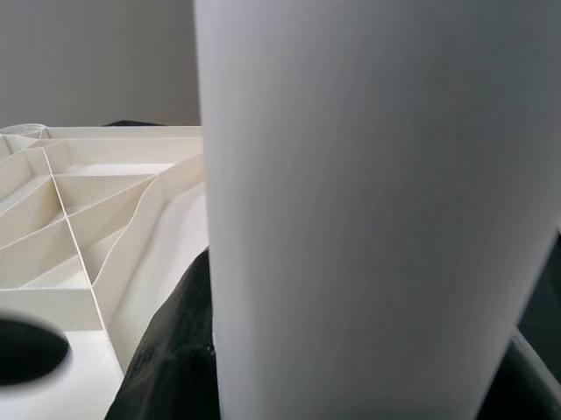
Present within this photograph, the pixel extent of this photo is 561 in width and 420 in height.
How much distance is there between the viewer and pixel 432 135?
0.050 m

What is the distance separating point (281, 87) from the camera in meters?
0.051

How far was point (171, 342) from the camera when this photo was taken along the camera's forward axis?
0.061 meters

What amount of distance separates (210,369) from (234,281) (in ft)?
0.053

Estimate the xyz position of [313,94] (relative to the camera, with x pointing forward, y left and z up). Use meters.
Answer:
(0.050, -0.005, 0.015)

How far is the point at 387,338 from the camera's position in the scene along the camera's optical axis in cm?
6.0

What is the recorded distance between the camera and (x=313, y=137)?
0.052m

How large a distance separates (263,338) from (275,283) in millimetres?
11

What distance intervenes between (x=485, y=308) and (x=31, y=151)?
460 mm

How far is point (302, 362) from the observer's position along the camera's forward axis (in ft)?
0.207

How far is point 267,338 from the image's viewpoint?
6.3cm

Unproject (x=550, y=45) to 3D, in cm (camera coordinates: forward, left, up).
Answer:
(4.6, -3.5, 2.0)

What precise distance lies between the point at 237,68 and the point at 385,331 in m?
0.049

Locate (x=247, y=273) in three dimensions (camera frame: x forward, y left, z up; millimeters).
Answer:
(62, 6, -12)

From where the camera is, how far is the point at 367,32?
0.152 ft

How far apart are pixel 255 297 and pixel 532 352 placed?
0.181 ft

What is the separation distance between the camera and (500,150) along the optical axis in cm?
5.0

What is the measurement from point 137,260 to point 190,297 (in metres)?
0.236
